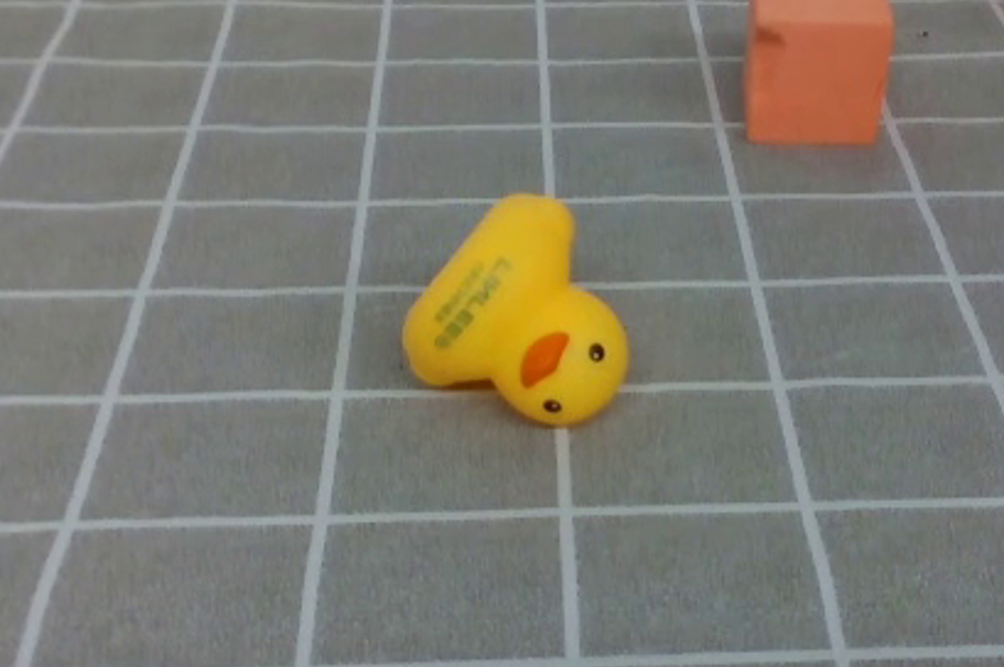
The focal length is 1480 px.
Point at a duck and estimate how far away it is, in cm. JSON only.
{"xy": [504, 320], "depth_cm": 30.0}
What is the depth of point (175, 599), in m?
0.281
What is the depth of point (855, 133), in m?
0.417
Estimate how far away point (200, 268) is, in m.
0.367
